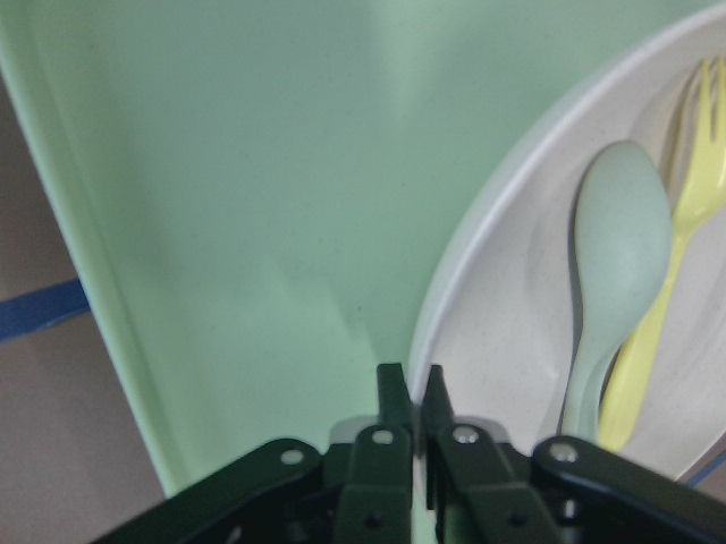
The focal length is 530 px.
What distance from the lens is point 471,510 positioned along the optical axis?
0.085 m

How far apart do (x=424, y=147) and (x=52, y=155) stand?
10.9cm

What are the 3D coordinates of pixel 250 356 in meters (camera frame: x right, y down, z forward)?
(-0.039, 0.027, 0.168)

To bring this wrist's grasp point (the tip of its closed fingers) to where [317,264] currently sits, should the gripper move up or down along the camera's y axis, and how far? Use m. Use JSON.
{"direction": "up", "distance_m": 0.040}

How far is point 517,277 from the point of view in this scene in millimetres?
173

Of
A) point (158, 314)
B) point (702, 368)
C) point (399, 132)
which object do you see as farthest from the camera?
point (702, 368)

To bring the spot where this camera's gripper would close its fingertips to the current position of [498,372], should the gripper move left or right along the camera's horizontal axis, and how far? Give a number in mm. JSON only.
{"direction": "right", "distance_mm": 33}

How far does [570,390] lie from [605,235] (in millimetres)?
70

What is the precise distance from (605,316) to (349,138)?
0.339 feet

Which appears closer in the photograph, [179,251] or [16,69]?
[16,69]

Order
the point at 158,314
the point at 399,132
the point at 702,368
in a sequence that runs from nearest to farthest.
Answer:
the point at 158,314, the point at 399,132, the point at 702,368

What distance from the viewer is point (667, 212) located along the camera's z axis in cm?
16.2

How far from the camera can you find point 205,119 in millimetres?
146

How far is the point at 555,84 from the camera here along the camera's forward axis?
0.657ft

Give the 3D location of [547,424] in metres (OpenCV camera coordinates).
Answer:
(0.069, 0.061, 0.210)

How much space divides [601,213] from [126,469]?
0.161 meters

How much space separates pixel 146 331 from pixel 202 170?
0.048m

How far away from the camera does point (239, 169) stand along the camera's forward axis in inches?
6.03

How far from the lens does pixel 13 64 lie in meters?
0.123

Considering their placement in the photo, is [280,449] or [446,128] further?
[446,128]

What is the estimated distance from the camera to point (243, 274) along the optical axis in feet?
0.527

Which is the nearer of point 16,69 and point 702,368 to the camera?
point 16,69

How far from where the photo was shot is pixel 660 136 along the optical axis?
0.546ft

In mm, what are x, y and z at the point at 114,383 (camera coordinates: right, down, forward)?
(-73, 32, 149)

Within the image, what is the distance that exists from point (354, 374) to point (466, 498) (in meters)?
0.102

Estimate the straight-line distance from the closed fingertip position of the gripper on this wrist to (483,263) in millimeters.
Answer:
47

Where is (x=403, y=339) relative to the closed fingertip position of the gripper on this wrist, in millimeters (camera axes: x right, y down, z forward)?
(0, -13, 35)
